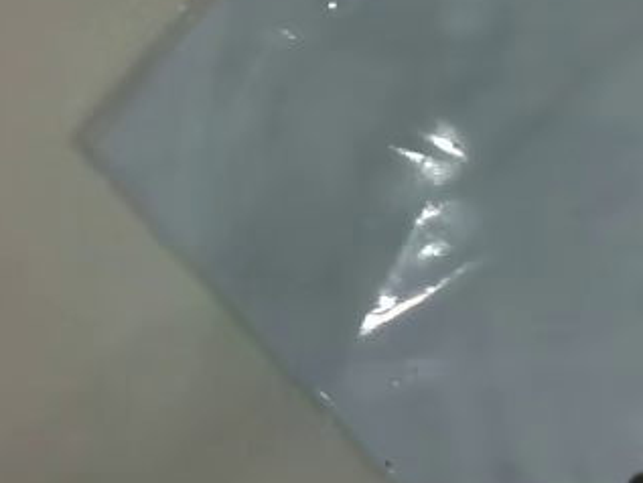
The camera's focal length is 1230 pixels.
With the spot at pixel (587, 435) set to zero depth, the spot at pixel (106, 467) sits at six centimetres.
The spot at pixel (562, 285) lies at a distance from the spot at pixel (601, 153) of about four centimetres.
From the look of it, the spot at pixel (90, 471) is thirty-eight centimetres from the camera.
The camera's distance to the spot at pixel (558, 43) comes out to thirty-five centimetres.
The z-distance from the camera to the spot at pixel (601, 153) is thirty-four centimetres.
